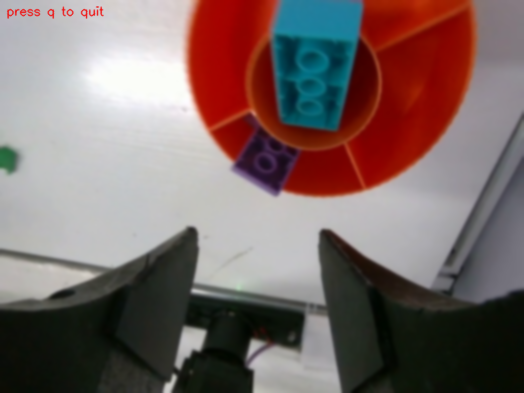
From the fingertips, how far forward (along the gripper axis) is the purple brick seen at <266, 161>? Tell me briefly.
Around 5.9 cm forward.
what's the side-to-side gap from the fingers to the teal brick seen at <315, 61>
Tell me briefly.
It's 2.4 cm to the right.
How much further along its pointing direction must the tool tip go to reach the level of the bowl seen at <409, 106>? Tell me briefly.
Around 10.4 cm to go.
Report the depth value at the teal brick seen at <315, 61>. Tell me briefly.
I'd say 13.2 cm.
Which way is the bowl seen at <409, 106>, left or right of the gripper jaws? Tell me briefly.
Right, that's it.
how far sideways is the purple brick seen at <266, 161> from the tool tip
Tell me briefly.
Maybe 0.3 cm to the right.
